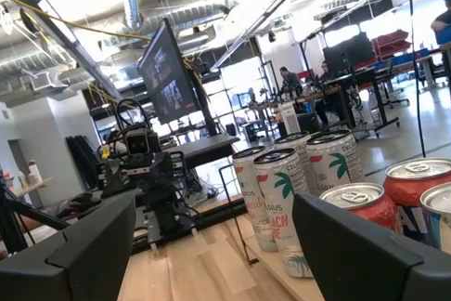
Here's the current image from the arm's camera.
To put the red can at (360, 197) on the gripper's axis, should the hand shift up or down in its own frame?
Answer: Down
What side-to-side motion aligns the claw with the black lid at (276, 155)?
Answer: Right by 9.5 centimetres
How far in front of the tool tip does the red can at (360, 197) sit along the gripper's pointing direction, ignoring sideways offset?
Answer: ~13.2 centimetres
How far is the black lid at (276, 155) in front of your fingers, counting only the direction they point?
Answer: ~25.6 centimetres
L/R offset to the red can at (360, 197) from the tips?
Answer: Right by 13.5 centimetres
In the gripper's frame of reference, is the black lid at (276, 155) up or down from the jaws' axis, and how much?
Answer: Down by 8.0 centimetres
